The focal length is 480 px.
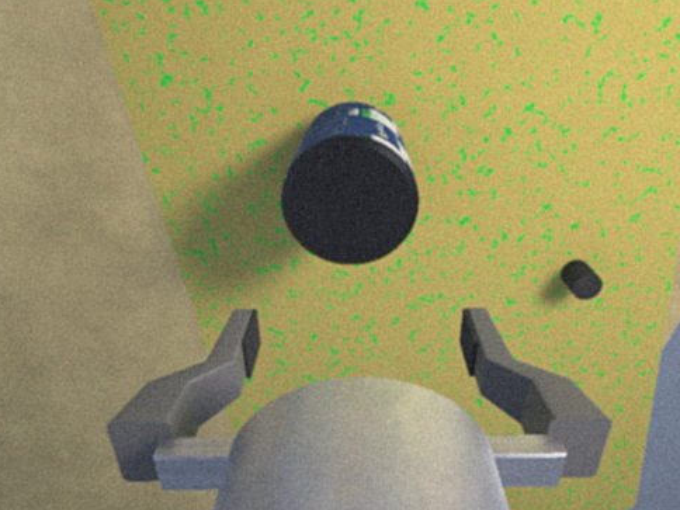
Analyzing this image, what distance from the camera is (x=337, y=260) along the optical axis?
0.270m

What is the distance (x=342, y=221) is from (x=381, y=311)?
0.565 feet

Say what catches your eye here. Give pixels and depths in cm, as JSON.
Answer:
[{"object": "can", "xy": [350, 187], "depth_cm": 25.0}, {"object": "cap", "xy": [580, 280], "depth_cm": 36.6}]

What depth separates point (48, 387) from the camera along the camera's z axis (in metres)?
0.466

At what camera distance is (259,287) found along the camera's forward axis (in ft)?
1.338

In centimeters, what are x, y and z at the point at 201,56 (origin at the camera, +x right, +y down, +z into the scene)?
(-9.3, -13.4, 32.8)

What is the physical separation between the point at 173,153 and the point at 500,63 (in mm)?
241

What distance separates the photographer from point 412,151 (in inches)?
13.80

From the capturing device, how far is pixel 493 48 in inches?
12.47

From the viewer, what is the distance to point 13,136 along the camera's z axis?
360 millimetres

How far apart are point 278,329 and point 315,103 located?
196mm

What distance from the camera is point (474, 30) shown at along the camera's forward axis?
1.024 ft

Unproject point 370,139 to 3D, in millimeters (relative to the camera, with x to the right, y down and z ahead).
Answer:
(15, -58, 242)

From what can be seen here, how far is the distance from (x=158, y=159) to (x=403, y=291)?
0.217m

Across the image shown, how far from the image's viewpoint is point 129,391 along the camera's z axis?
1.527 ft
